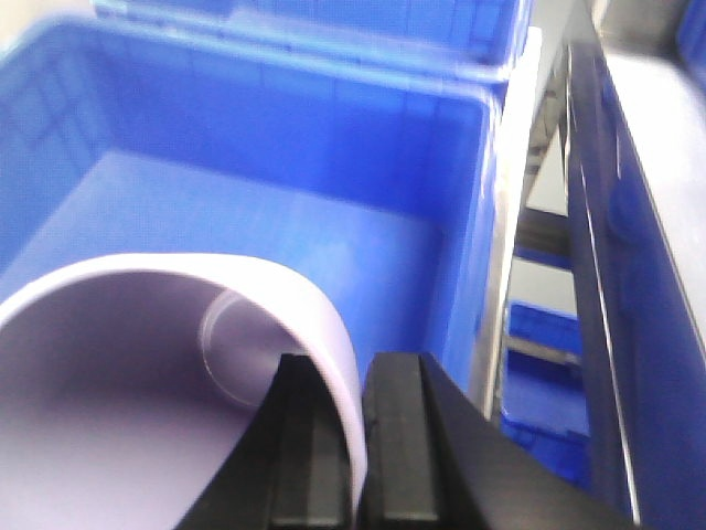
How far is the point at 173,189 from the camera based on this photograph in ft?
1.906

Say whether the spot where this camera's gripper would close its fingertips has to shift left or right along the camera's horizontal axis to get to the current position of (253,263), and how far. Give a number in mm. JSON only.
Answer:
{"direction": "left", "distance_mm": 23}

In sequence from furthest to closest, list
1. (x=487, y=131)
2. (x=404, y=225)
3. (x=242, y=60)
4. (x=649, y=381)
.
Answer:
(x=404, y=225) > (x=242, y=60) > (x=487, y=131) > (x=649, y=381)

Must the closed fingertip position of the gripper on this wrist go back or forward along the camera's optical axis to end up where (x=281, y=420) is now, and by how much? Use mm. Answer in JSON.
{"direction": "back", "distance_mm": 25}

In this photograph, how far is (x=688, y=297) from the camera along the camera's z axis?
34.8 cm

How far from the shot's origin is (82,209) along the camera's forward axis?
22.01 inches

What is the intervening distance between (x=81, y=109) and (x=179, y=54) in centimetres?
13.5

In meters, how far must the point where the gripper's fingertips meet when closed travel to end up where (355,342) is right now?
0.364

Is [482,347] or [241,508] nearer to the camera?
[241,508]

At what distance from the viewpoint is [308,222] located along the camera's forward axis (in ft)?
1.850

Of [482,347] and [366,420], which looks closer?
[366,420]

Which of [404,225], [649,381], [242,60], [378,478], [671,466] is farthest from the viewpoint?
[404,225]

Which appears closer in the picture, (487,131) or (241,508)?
(241,508)

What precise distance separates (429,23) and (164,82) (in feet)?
1.300

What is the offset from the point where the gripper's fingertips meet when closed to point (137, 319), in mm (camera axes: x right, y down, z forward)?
(-57, -11, 23)

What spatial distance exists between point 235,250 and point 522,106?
0.307 m

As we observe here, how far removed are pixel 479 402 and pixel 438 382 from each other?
0.773 ft

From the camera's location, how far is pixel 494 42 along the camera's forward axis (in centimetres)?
72.9

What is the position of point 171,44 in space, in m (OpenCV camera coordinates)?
(-0.163, -0.182, 0.494)

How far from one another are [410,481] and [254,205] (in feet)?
1.709

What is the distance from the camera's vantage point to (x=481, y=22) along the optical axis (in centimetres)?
73.5

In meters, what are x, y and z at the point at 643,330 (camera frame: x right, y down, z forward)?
(0.206, 0.059, 0.393)

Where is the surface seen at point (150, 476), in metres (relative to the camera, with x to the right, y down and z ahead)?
(-0.051, 0.057, 0.138)

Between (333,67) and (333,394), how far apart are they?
16.44 inches

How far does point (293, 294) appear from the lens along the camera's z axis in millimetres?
118

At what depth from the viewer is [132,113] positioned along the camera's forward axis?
0.568 metres

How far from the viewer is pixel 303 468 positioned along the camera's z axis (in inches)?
3.29
